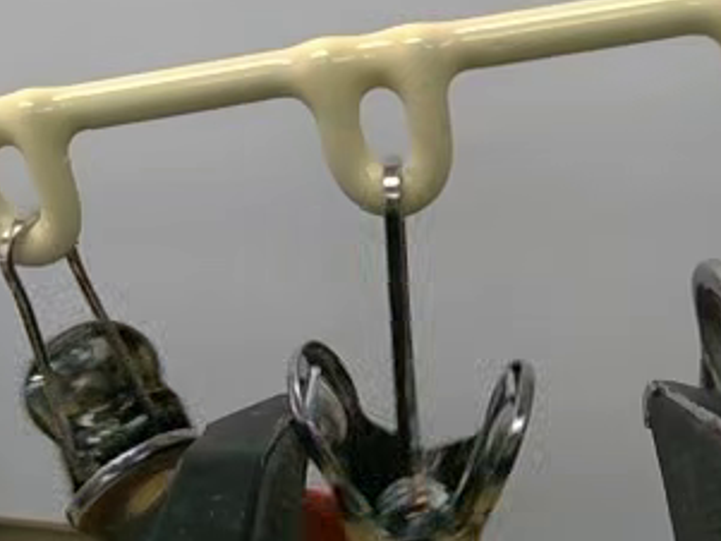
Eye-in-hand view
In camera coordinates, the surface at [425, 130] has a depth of one hundred twenty-eight millimetres.
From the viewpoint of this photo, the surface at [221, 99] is one hundred thirty-five millimetres away.
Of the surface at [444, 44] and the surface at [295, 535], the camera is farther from the surface at [444, 44].
